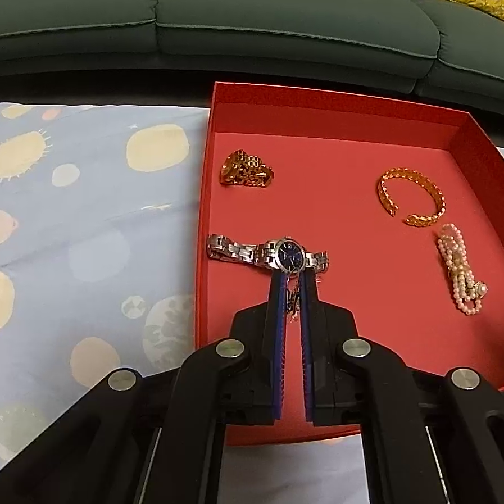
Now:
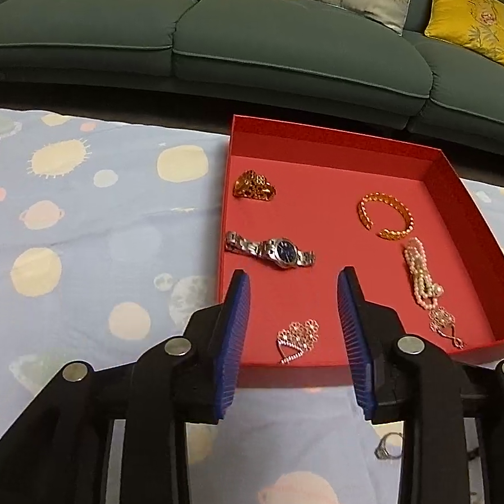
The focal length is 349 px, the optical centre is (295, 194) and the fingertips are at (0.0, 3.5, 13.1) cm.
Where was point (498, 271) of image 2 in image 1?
out of view
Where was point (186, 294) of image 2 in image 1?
[163, 322]
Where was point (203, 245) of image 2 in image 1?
[182, 253]
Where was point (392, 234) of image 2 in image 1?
[422, 220]
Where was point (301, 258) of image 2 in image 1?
[311, 263]
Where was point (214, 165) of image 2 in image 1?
[195, 146]
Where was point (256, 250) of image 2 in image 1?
[251, 256]
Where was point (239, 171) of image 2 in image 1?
[226, 151]
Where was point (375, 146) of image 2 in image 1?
[390, 110]
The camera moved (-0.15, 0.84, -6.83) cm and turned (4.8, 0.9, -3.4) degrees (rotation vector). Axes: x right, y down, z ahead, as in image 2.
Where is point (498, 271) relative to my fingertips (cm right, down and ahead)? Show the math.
Same point in image 1: out of view, so can't triangulate
Depth ≈ 26.8 cm
Right of the camera ≈ 18.1 cm
Down from the camera ≈ 6.9 cm
Offset = (right, down, depth) − fingertips = (18.1, 6.9, 26.8) − (0.0, 3.5, 13.1) = (18.1, 3.4, 13.7) cm
Is that point where the fingertips would close? no
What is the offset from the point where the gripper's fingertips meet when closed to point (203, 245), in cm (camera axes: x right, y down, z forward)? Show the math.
Same point in image 1: (182, 253)
Lens distortion: small
With the camera's turn undone = (182, 253) rotated by (-4.8, -0.9, 3.4) degrees = (170, 277)
Shift in x = 170 − 203 = -33 px
Pixels from centre = 170 − 295 = -125 px
Depth = (focal length × move right − pixels from centre × move ahead) / shift = (349 × (-0.15) − (-125) × (-6.83)) / (-33) = (-52.35 − 853.75) / (-33) = -906.1 / (-33) = 27.5 cm
Right of the camera ≈ -7.5 cm
Down from the camera ≈ 4.1 cm
Offset = (right, down, depth) − fingertips = (-7.5, 4.1, 27.5) − (0.0, 3.5, 13.1) = (-7.5, 0.6, 14.4) cm
Is that point where the fingertips would close? no
